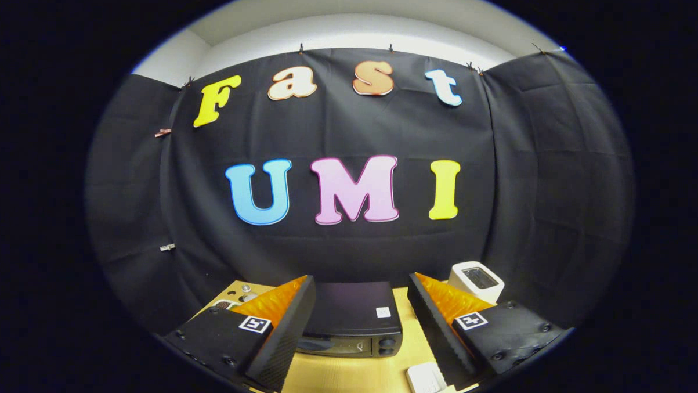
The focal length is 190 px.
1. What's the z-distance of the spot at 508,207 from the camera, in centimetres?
About 75.6 centimetres
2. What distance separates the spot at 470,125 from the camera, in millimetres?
About 796 millimetres
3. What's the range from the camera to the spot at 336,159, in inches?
About 31.2 inches
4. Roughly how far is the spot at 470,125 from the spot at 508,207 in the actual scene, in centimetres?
About 55.2 centimetres
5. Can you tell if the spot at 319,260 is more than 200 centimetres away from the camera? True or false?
False
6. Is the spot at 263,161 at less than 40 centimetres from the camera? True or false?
False
